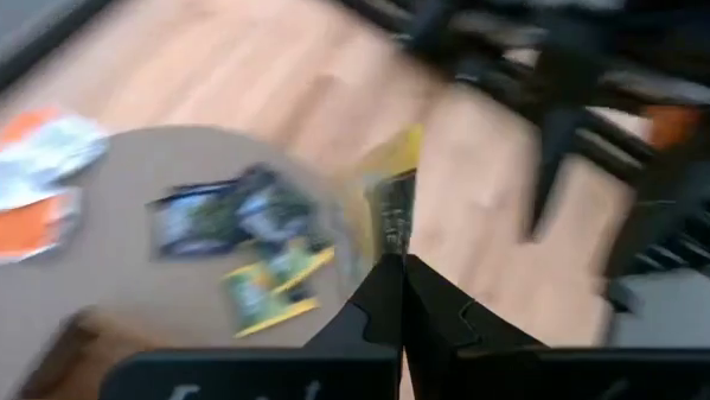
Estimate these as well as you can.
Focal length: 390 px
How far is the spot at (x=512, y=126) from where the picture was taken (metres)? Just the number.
0.551
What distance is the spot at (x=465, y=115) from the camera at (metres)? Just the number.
0.536
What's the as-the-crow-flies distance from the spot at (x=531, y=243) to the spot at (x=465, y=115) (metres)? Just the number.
0.196
